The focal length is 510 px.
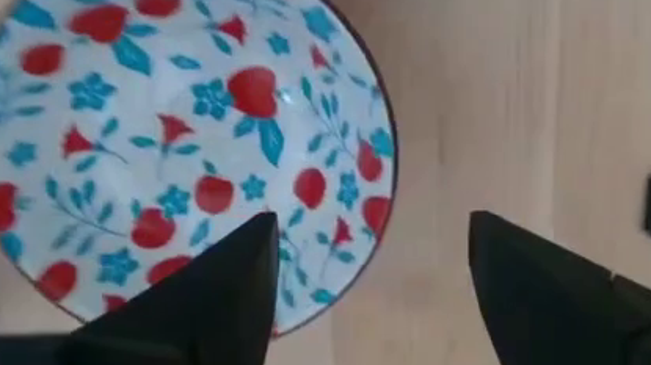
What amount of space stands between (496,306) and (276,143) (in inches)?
4.64

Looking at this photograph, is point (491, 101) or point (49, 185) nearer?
point (49, 185)

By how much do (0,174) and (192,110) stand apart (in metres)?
0.065

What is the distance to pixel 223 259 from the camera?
0.082m

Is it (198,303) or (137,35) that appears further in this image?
(137,35)

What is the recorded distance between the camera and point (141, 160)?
0.191 m

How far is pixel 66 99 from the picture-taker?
6.51 inches

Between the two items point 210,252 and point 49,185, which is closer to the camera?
point 210,252

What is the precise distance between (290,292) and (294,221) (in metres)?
0.028

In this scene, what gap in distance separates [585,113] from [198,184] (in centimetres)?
15.7

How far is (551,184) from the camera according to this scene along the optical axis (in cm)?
21.0

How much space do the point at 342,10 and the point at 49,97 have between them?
0.105 metres

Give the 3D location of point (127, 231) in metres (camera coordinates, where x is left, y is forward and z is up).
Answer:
(0.072, 0.187, -0.018)

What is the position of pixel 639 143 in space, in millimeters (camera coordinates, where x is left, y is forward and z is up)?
(-130, 206, 16)

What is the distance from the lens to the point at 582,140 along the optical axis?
0.205m

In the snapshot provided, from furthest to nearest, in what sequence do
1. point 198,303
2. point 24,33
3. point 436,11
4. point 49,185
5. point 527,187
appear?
point 527,187
point 436,11
point 49,185
point 24,33
point 198,303

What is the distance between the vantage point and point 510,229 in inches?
3.72

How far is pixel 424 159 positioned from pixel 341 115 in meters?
0.051

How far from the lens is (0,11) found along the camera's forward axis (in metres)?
0.183

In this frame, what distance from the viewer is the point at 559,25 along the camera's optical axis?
0.191 meters

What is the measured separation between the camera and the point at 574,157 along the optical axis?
0.207 meters

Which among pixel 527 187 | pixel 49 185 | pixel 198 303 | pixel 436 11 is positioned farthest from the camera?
pixel 527 187

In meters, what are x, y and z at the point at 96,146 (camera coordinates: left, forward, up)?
(0.081, 0.181, 0.013)
